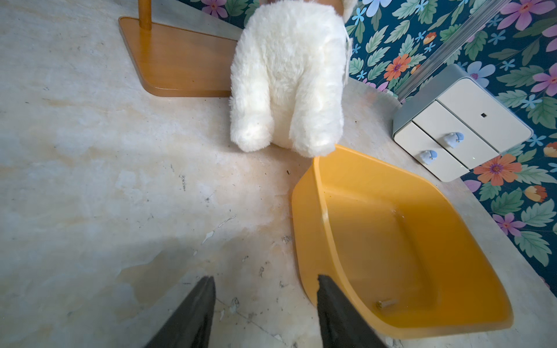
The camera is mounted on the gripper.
Identify whether the plush dog is left or right of the gripper in the image. Tell me briefly. Confirmed: right.
In the tool frame, what's the up-or-down component of the offset to the plush dog from the tool axis? Tell me briefly. Go 9 cm up.
how far forward must the claw go to be level with the plush dog
Tell me briefly. The plush dog is 14 cm ahead.
